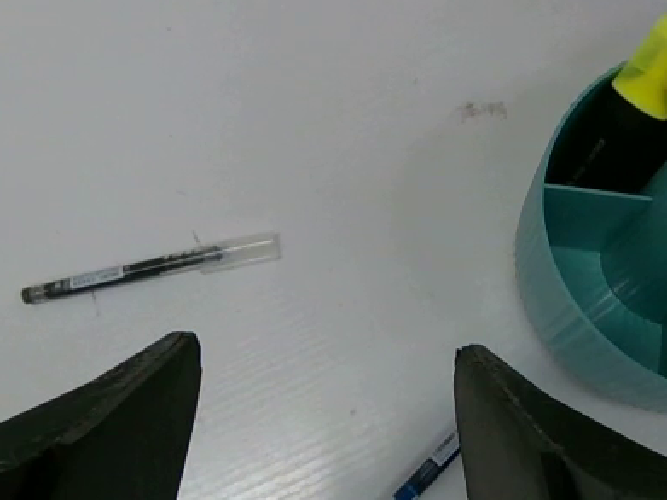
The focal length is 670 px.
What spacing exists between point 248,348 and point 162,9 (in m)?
0.22

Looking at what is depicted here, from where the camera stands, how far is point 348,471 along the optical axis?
32.6cm

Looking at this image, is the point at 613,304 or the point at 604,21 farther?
the point at 604,21

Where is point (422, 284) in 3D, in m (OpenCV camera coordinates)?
(0.047, 0.018, 0.352)

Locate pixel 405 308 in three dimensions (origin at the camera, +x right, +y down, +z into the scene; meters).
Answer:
(0.037, 0.030, 0.349)

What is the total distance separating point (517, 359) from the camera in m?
0.34

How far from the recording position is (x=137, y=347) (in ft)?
1.17

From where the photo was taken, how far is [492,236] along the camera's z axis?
35.6cm

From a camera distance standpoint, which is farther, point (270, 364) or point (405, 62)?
point (405, 62)

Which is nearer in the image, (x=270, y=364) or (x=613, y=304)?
(x=613, y=304)

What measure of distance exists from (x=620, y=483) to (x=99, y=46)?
417 mm

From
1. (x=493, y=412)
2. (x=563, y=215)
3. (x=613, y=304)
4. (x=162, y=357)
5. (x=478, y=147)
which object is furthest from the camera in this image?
(x=478, y=147)

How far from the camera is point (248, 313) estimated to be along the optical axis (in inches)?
14.02

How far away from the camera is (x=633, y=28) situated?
0.39 m

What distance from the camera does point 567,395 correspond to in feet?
1.07

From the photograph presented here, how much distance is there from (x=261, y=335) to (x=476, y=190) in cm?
13.9

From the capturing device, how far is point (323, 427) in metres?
0.33

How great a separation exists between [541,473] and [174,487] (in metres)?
0.08

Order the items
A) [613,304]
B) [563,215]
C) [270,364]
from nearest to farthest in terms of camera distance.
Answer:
[563,215] → [613,304] → [270,364]

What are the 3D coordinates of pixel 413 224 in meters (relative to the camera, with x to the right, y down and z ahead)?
(0.043, -0.014, 0.362)

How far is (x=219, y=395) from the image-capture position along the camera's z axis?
345 mm

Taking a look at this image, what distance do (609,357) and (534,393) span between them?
0.16 metres
